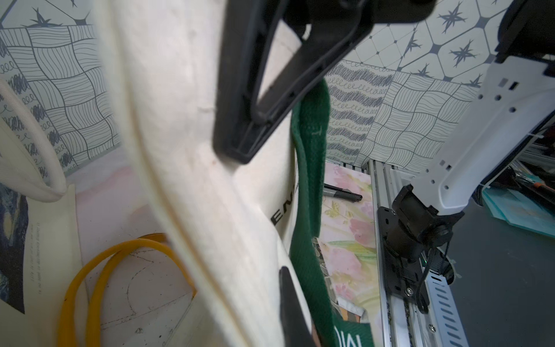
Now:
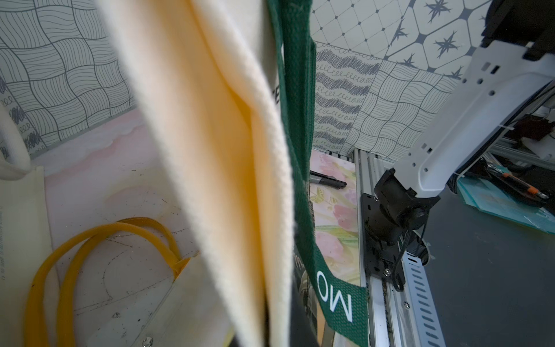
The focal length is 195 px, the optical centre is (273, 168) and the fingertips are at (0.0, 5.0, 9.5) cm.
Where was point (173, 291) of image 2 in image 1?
[191, 310]
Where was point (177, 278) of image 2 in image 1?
[195, 295]
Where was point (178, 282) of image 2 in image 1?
[196, 301]
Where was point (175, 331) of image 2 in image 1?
out of view
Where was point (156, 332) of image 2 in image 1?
out of view
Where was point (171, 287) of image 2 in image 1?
[190, 304]
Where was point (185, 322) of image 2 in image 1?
[204, 340]
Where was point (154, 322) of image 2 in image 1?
[174, 340]
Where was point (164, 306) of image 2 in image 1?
[184, 323]
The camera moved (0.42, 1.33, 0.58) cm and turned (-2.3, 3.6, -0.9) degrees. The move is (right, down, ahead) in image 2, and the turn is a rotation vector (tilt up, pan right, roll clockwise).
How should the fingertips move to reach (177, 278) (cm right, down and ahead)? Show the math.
In image 1: (195, 295)
Lens distortion: small
Without the rotation = (195, 295) rotated by (2.3, -3.6, 0.9) degrees = (181, 286)
Shift in y = 286 - 278 = 8 px, too small to triangulate
Depth ≈ 28.8 cm
Right of the camera ≈ -14.3 cm
Down from the camera ≈ 15.1 cm
Offset = (right, down, depth) - fingertips = (-14.3, 15.1, 28.8) - (0.0, 5.0, 9.5) = (-14.3, 10.1, 19.3) cm
Between the fingers? no
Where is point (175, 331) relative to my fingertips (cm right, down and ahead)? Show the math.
In image 1: out of view, so can't triangulate
Depth ≈ 25.2 cm
Right of the camera ≈ -12.7 cm
Down from the camera ≈ 19.7 cm
Offset = (right, down, depth) - fingertips = (-12.7, 19.7, 25.2) - (0.0, 5.0, 9.5) = (-12.7, 14.7, 15.7) cm
Between the fingers? no
